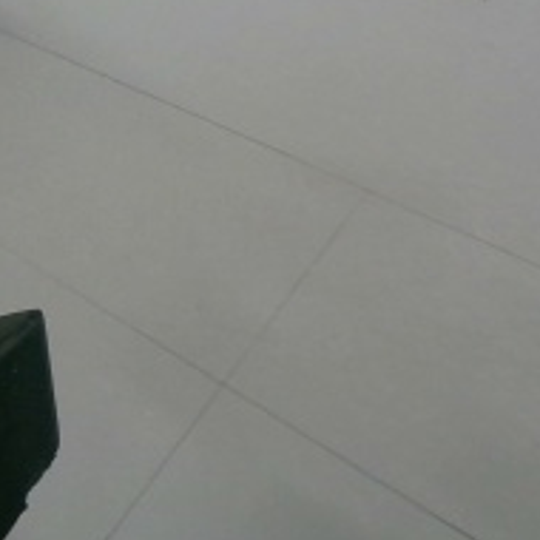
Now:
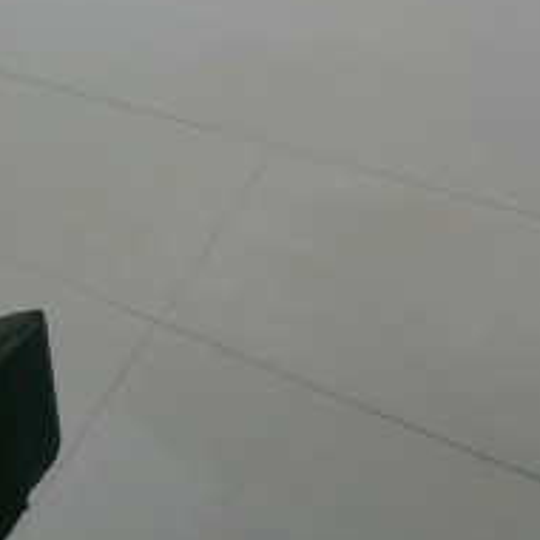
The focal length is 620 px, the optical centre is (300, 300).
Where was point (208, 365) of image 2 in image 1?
[277, 446]
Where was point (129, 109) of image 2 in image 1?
[205, 122]
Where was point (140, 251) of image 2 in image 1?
[208, 296]
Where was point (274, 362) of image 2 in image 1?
[351, 454]
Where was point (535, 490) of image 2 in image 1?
out of view
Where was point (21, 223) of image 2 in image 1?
[76, 241]
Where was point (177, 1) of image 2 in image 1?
[266, 1]
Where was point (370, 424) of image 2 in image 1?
out of view
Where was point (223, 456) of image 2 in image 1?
out of view
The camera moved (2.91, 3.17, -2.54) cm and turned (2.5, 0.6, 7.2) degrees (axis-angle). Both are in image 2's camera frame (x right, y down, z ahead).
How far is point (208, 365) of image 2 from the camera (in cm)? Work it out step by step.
Same point in image 1: (277, 446)
Lens distortion: small
Without the rotation = (277, 446) rotated by (-2.5, -0.6, -7.2) degrees = (291, 477)
Parallax in y = 477 − 365 = 112 px
Pixels from centre = 477 − 300 = 177 px
Depth = (focal length × move down − pixels from centre × move ahead) ÷ parallax = (620 × 3.17 − 177 × (-2.54)) ÷ 112 = (1965.4 − (-449.58)) ÷ 112 = 2414.98 ÷ 112 = 21.6 cm
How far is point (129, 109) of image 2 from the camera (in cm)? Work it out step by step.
Same point in image 1: (205, 122)
Lens distortion: small
Without the rotation = (205, 122) rotated by (-2.5, -0.6, -7.2) degrees = (180, 164)
Parallax in y = 164 − 109 = 55 px
Pixels from centre = 164 − 300 = -136 px
Depth = (focal length × move down − pixels from centre × move ahead) ÷ parallax = (620 × 3.17 − (-136) × (-2.54)) ÷ 55 = (1965.4 − 345.44) ÷ 55 = 1619.96 ÷ 55 = 29.5 cm
